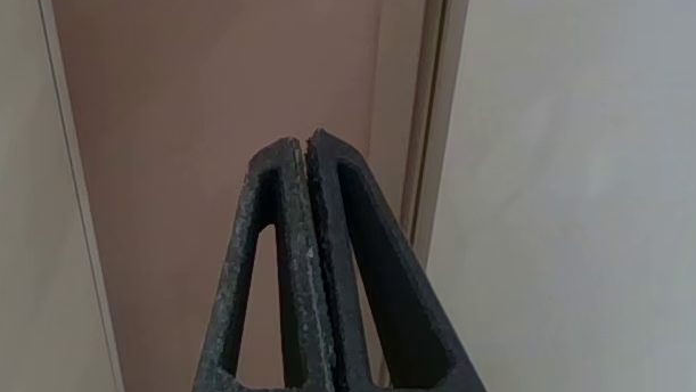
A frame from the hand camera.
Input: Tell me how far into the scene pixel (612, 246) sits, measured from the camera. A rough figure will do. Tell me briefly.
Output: Depth: 71 centimetres.
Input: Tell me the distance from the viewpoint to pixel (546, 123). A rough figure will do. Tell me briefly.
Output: Somewhere near 64 centimetres.
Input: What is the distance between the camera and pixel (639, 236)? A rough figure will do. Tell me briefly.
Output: 70 centimetres or so.
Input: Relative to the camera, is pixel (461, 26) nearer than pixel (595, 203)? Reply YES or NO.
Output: YES.
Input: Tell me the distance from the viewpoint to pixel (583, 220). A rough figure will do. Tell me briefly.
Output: It's roughly 69 centimetres from the lens.
